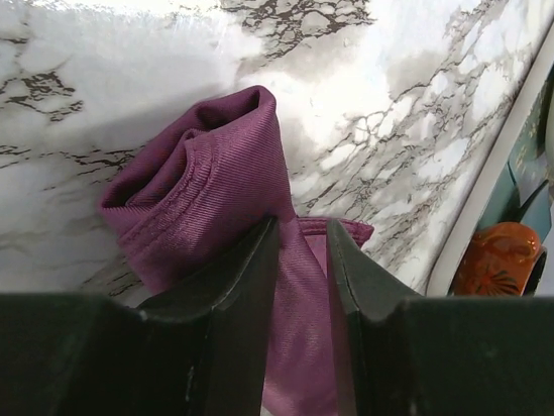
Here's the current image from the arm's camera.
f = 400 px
For alignment with the cloth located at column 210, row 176, would you move the gripper left or right?
Answer: The cloth? left.
Along the viewing direction, how far away is the cloth (millimetres)? No need to be exact.
Answer: Its depth is about 110 mm.
